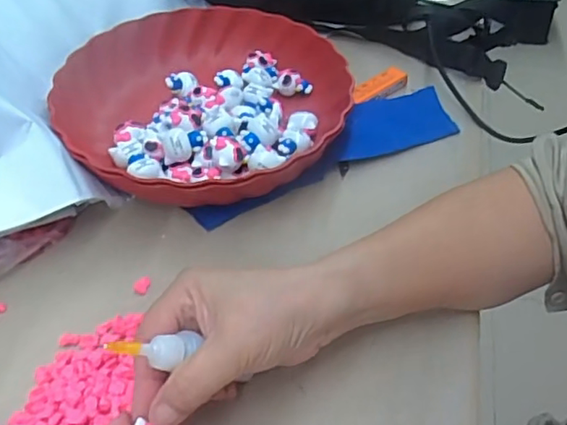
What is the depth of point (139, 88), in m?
0.470
